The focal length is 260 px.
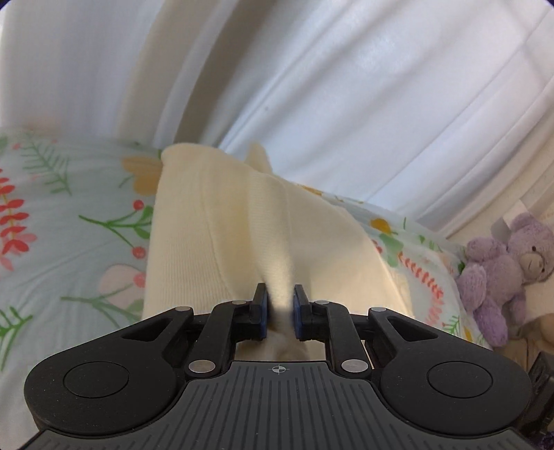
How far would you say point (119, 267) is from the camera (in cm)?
18.1

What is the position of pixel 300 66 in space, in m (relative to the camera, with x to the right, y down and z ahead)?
(0.026, -0.193, 0.264)

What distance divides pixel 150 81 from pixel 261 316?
26.8cm

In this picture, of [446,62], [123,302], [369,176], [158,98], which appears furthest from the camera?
[369,176]

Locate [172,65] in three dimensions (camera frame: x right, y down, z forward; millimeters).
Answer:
(-114, -176, 222)

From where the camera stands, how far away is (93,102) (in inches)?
8.30

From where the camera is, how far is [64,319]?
0.424 ft

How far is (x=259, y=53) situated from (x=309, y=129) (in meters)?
0.14

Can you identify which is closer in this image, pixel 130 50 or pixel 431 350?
pixel 431 350

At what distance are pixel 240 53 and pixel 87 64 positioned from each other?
17.3cm

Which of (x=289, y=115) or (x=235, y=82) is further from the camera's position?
(x=289, y=115)

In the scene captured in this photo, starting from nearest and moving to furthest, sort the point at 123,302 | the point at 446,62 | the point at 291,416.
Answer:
the point at 291,416, the point at 123,302, the point at 446,62

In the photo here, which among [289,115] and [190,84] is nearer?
[190,84]

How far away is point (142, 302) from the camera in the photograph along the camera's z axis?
6.90 inches

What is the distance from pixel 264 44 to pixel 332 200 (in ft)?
0.99

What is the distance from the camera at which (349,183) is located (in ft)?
1.60

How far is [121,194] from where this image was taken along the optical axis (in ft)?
0.71

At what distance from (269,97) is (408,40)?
0.21 meters

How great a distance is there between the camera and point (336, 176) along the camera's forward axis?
46.2 centimetres

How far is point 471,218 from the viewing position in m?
0.66

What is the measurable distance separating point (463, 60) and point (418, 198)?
0.34 metres

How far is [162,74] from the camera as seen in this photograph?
225 mm

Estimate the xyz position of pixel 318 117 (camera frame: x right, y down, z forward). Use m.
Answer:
(0.057, -0.157, 0.342)
